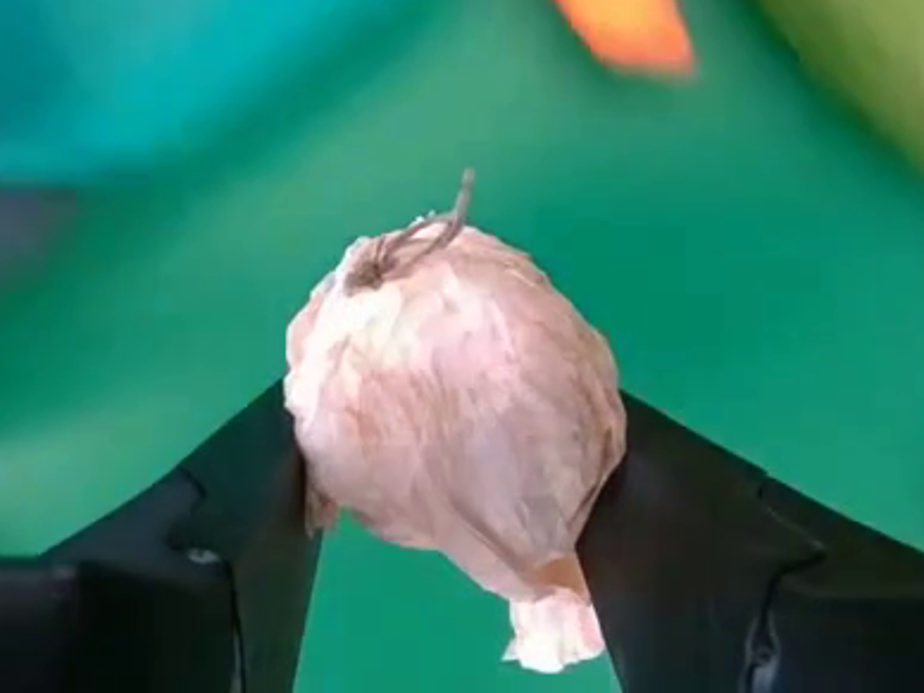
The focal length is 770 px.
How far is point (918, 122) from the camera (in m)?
0.177
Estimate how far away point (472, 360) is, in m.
0.081
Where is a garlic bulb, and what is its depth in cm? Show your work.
Pixel: (451, 379)
Edge pixels: (373, 532), (606, 343)
Span in the image = √((606 - 373)² + (532 - 343)²) = 300 px
Physical span ≈ 3.4 cm
Depth = focal length · physical span / span in the image = 770 · 3.4 / 300 = 8.7 cm
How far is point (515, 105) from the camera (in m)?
0.230
